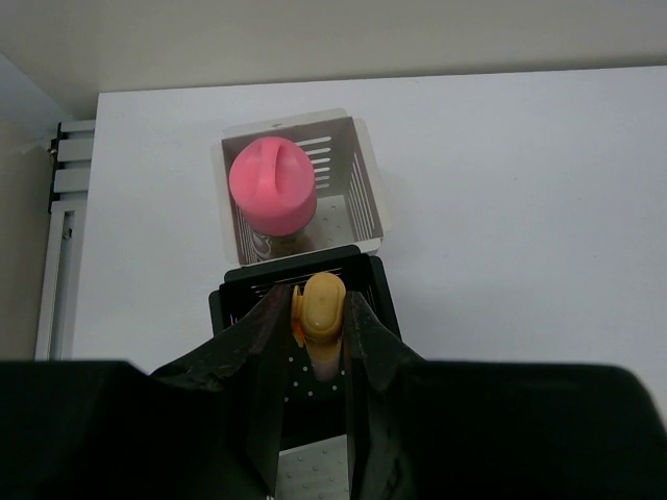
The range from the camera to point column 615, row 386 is 3.3 cm.
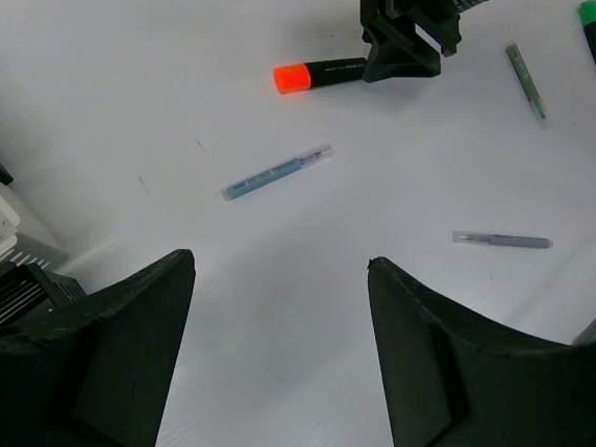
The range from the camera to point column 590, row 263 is 46.7 cm.
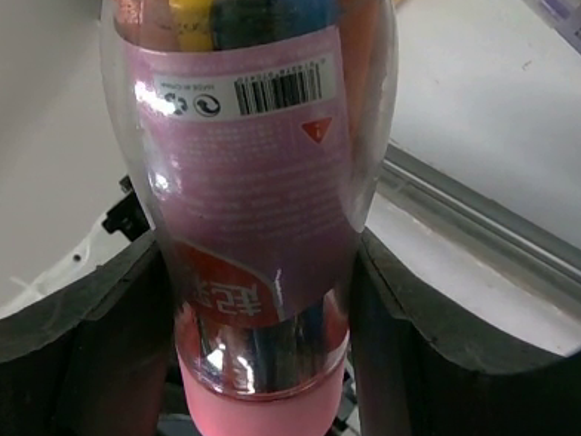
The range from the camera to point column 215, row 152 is 8.9 cm.
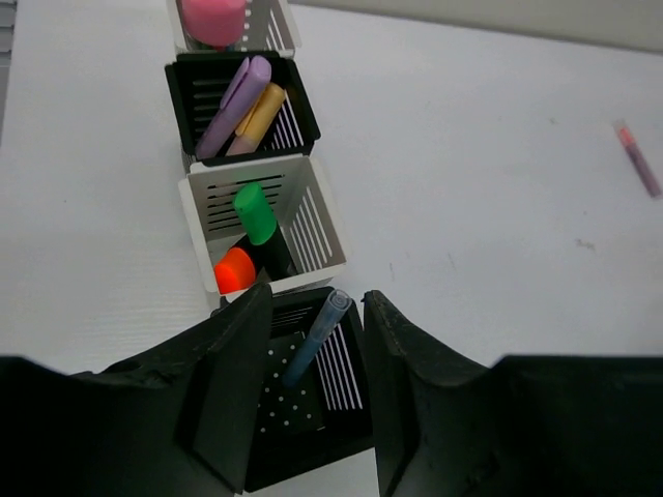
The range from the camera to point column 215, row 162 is 23.6 cm.
